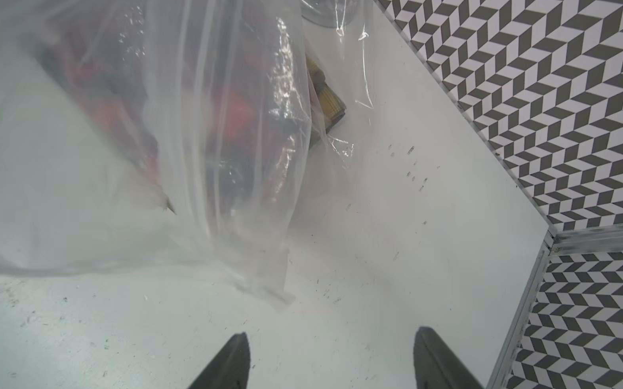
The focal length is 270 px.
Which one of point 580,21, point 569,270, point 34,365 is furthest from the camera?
point 569,270

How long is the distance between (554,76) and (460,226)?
0.26m

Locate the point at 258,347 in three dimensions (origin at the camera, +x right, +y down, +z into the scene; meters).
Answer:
(-0.060, 0.159, 0.299)

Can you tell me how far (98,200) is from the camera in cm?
26.6

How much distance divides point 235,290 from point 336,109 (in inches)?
11.06

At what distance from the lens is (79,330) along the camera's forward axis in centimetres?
23.9

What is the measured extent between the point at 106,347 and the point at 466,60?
0.63 m

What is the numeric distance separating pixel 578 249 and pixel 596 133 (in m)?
0.22

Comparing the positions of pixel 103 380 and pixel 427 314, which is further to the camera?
pixel 427 314

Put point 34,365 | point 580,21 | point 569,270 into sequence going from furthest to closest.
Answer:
point 569,270 > point 580,21 > point 34,365

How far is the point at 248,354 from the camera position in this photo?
89 mm

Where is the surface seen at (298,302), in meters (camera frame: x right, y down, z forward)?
(-0.017, 0.124, 0.330)

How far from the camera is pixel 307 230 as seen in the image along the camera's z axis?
0.36 m

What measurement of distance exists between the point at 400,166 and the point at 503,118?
0.752ft

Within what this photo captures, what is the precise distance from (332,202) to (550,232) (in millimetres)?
526

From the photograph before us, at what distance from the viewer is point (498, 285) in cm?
49.5

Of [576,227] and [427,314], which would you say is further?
[576,227]

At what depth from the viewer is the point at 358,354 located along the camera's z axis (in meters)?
0.35

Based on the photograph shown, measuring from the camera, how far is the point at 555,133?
0.47 metres

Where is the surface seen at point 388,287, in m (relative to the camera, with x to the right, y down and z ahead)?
(0.110, 0.125, 0.390)

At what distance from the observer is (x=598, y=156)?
1.473 ft

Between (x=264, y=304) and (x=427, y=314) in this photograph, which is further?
(x=427, y=314)

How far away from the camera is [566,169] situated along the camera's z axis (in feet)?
1.62
